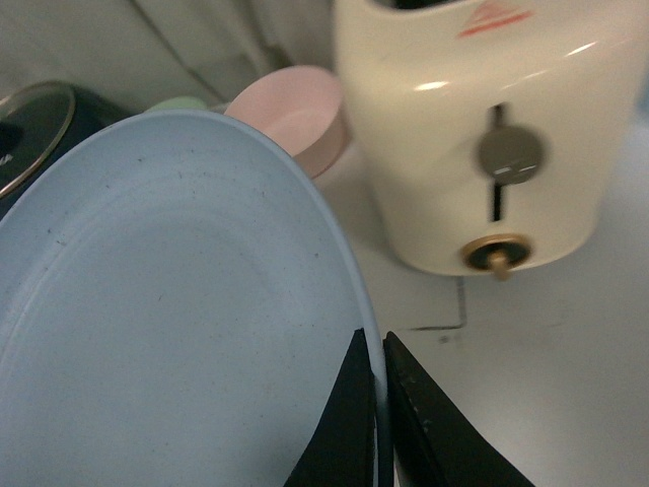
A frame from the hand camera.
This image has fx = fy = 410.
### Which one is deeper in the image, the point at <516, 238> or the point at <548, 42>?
The point at <516, 238>

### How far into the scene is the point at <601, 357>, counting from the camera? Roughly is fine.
22cm

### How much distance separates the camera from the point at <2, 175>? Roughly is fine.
36cm

